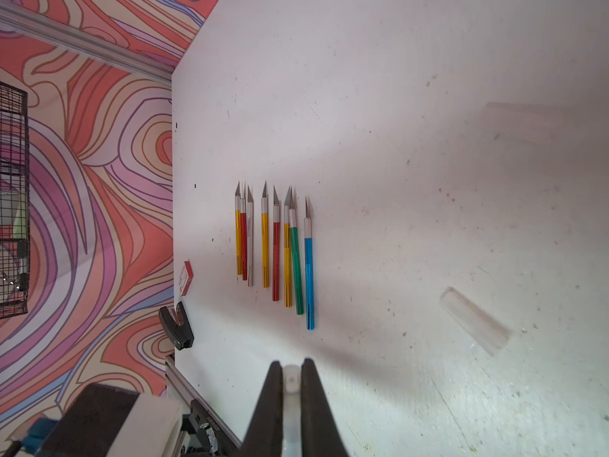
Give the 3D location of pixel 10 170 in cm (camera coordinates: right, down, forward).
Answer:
(-54.4, -9.9, 45.1)

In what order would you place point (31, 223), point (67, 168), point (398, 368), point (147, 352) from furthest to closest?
1. point (147, 352)
2. point (67, 168)
3. point (31, 223)
4. point (398, 368)

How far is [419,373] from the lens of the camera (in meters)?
0.20

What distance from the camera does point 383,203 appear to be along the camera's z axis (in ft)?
0.74

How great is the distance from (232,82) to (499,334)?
46.2 centimetres

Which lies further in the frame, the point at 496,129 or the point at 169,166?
the point at 169,166

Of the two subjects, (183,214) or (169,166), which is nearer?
(183,214)

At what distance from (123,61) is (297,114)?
0.61m

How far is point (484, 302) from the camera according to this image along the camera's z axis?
0.571 feet

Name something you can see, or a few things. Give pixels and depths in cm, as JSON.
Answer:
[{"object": "cloudy cap", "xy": [292, 385], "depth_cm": 7.7}]

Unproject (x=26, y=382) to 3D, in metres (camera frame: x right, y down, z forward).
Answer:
(-0.571, 0.295, 0.503)

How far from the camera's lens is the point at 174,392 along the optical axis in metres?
0.61

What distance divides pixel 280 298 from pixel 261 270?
0.166ft

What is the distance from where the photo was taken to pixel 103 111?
607 mm

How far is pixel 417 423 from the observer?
0.670 ft

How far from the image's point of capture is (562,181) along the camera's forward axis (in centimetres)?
14.9

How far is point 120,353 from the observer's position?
611 millimetres

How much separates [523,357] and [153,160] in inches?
30.93
